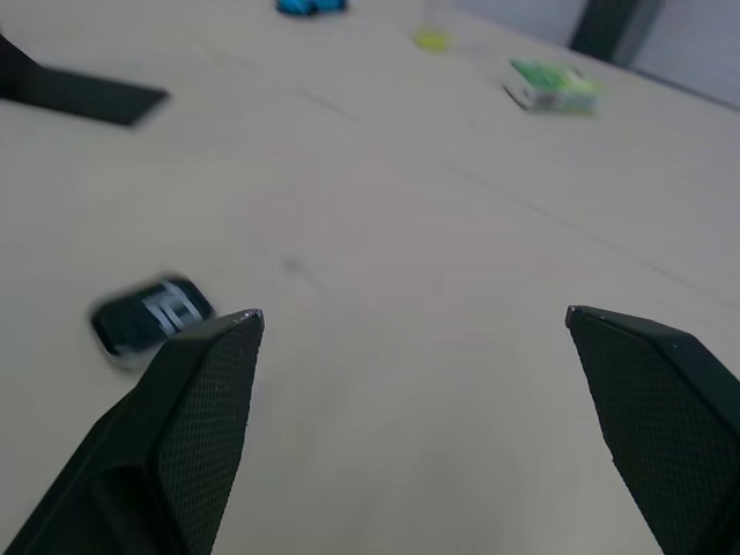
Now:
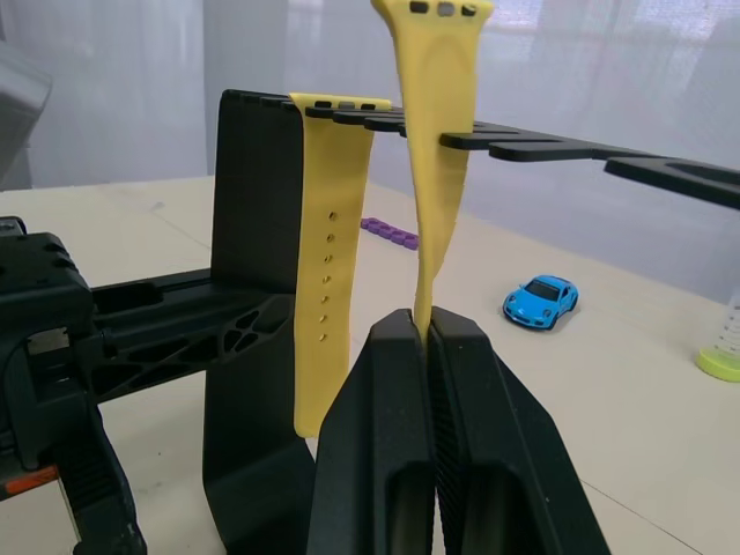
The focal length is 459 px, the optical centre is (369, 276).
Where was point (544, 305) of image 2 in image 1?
out of view
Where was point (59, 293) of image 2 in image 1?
out of view
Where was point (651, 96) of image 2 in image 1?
out of view
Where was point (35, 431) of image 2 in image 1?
out of view
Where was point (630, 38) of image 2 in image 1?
out of view
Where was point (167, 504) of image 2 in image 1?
out of view
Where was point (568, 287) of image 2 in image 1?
out of view
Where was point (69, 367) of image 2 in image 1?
out of view
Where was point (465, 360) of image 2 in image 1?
on the gripper
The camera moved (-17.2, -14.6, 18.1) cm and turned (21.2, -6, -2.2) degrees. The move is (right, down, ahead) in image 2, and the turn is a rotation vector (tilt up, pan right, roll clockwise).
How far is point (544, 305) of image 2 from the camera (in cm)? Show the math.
Match in image 1: out of view, so can't triangulate
Depth by eye ≈ 40.0 cm
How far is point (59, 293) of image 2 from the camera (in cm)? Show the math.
Match in image 1: out of view, so can't triangulate
Depth by eye ≈ 10.6 cm
